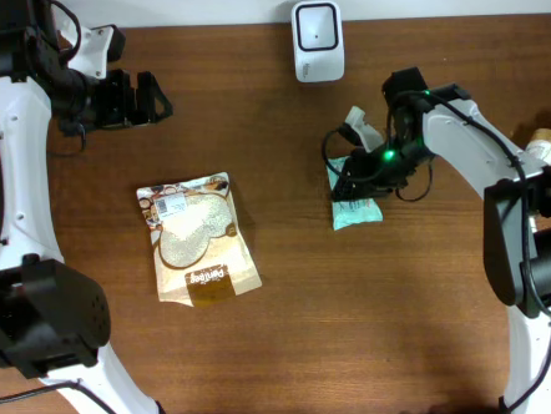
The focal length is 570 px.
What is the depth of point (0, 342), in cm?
47.6
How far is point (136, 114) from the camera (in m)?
0.697
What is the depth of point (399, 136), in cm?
80.5
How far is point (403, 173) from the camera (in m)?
0.820
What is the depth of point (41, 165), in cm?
51.5
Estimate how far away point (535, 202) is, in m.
0.569
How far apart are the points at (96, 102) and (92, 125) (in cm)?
3.8
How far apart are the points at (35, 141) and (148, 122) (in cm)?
19.0
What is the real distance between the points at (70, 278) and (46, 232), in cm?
4.7
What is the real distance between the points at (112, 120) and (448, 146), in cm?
40.0
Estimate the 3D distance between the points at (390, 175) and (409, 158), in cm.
3.8
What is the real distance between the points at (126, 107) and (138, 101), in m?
0.022
